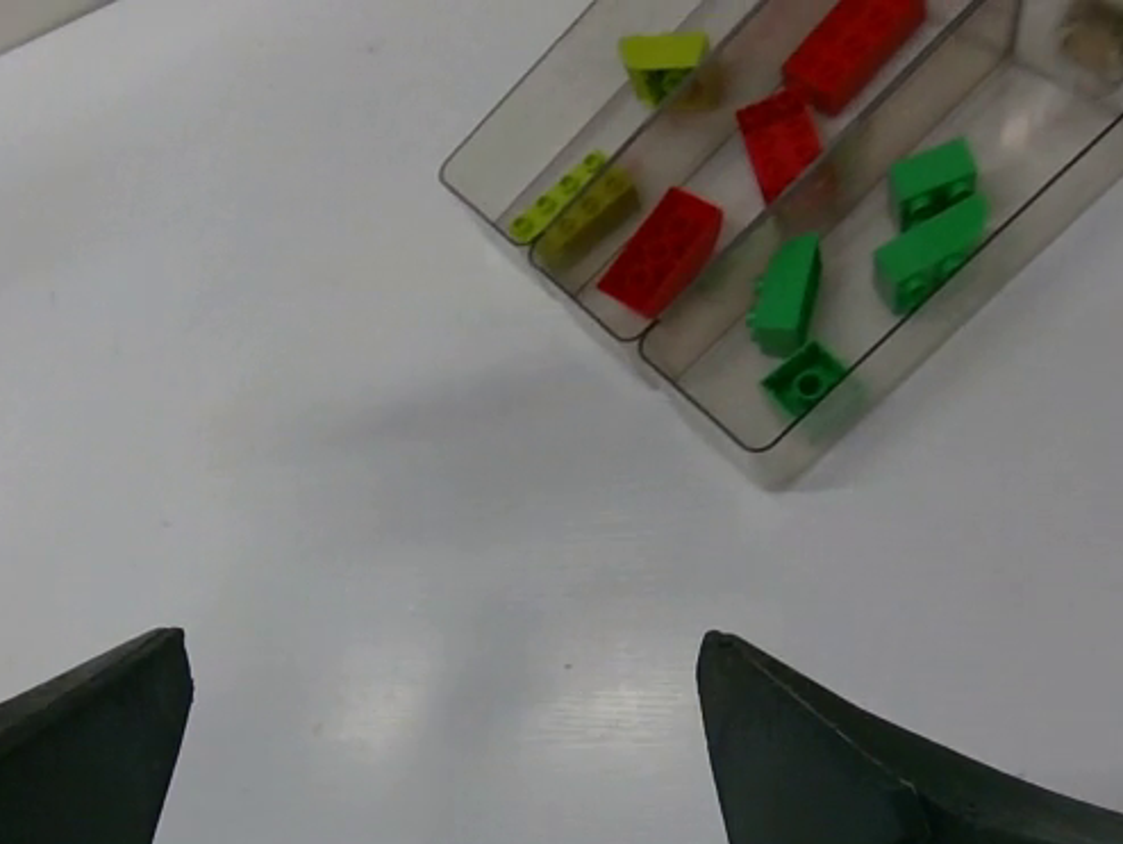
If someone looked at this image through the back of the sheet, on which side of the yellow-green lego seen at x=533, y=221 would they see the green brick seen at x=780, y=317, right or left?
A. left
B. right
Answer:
A
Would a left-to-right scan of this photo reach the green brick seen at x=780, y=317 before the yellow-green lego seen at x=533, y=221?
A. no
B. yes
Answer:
A
